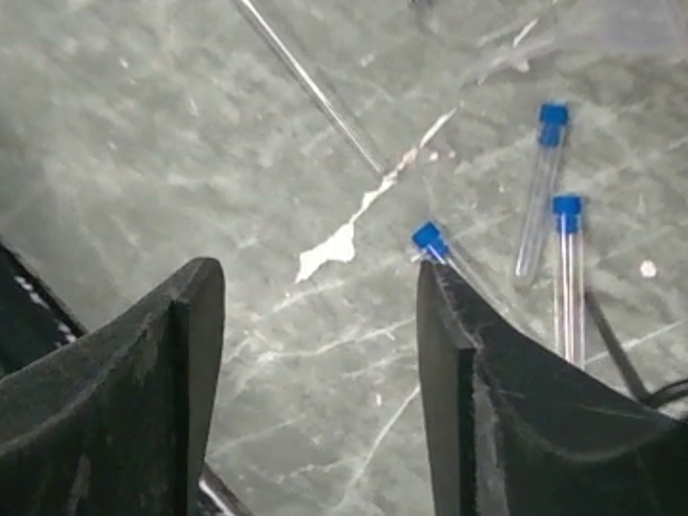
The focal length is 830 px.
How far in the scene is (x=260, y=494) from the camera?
431 mm

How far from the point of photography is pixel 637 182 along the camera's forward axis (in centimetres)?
38.0

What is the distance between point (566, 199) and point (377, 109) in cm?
10.2

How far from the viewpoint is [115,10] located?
1.445 ft

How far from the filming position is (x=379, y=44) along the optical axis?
1.333 feet

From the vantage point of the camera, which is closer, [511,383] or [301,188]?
[511,383]

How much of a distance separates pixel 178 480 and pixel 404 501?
0.971ft

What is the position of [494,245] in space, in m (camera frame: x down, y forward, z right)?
(-0.007, 0.398, 0.072)

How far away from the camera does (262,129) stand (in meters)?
0.423

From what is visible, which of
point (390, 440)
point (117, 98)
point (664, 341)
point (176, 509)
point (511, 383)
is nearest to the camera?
point (511, 383)

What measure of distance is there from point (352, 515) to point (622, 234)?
7.41 inches

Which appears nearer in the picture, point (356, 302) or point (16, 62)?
point (356, 302)

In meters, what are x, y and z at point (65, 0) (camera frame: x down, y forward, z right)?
(-0.142, 0.448, -0.154)

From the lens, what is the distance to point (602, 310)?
1.269ft

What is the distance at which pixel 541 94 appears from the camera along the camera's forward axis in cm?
38.9

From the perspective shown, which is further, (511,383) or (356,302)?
(356,302)

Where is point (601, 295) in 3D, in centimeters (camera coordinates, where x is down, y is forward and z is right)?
(1.7, 38.7, 11.9)

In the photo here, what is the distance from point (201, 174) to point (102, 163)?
0.058 metres

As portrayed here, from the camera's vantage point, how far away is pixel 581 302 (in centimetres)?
38.9

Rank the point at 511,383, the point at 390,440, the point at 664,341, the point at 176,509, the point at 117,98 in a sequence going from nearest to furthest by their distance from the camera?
the point at 511,383 → the point at 176,509 → the point at 664,341 → the point at 390,440 → the point at 117,98

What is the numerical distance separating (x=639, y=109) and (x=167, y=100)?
0.782ft

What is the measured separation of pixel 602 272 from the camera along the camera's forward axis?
1.266 ft

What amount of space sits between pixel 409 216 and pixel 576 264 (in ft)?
0.268
